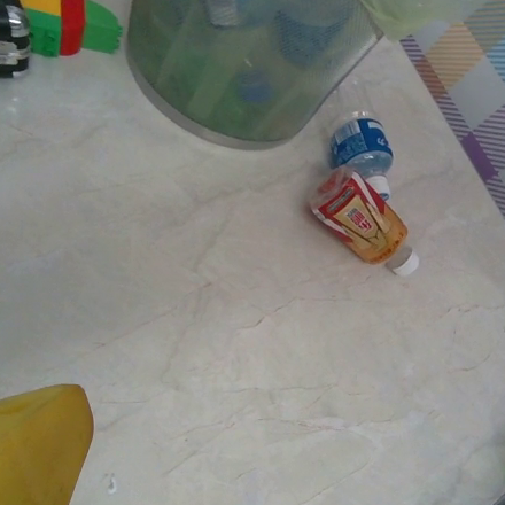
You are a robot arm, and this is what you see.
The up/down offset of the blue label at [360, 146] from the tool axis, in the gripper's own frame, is 5.1 cm down.
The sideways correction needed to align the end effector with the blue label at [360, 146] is 5.4 cm right.
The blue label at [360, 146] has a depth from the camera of 48.8 cm.
